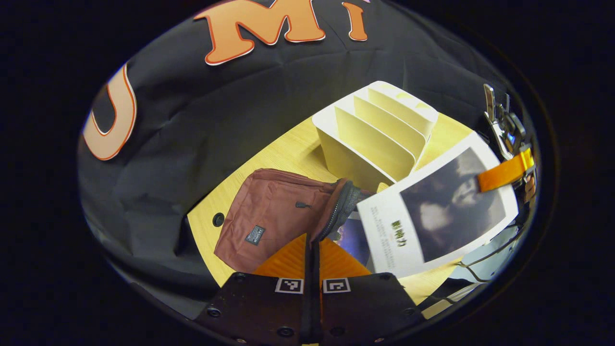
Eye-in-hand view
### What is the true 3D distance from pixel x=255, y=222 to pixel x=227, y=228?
7.1 centimetres

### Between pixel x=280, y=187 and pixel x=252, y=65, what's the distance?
37.7 centimetres

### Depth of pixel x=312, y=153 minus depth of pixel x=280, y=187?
16.4 centimetres

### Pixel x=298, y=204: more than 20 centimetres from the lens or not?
yes

